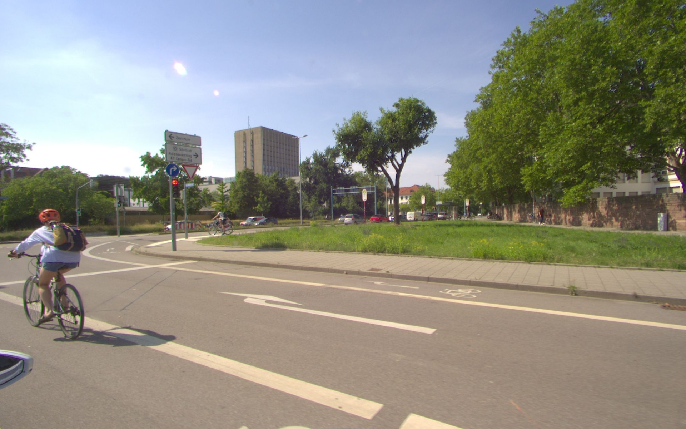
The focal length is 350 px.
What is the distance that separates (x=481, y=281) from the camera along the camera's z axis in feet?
26.6

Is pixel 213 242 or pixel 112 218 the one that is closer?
pixel 213 242

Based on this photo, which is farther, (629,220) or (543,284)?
(629,220)

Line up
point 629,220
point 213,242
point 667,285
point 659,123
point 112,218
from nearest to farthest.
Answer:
point 667,285
point 213,242
point 659,123
point 629,220
point 112,218

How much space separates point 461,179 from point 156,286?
52512 mm

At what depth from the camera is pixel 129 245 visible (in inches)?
785

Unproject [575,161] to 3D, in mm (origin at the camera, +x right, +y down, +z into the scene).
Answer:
(15720, -3905, 23760)

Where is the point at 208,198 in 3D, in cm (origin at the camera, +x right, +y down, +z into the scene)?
(-2445, -398, 6333)

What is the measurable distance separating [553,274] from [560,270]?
32.3 inches

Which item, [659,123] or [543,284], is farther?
[659,123]

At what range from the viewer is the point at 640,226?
24753 mm

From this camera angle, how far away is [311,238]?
18279 mm

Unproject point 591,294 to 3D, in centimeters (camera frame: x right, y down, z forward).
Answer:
(492, 140, 695)

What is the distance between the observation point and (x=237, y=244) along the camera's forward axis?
16888 millimetres

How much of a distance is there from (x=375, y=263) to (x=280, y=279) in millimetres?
3150

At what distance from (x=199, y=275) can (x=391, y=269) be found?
5.37m

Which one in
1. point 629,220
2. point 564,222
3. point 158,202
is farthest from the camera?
point 158,202

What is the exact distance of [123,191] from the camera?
31.4 metres

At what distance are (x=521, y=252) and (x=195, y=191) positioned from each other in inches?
2266

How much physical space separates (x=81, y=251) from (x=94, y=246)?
147 millimetres

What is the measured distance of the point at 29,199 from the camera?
135ft

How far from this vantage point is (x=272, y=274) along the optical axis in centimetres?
1001

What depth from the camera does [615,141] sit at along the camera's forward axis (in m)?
24.2
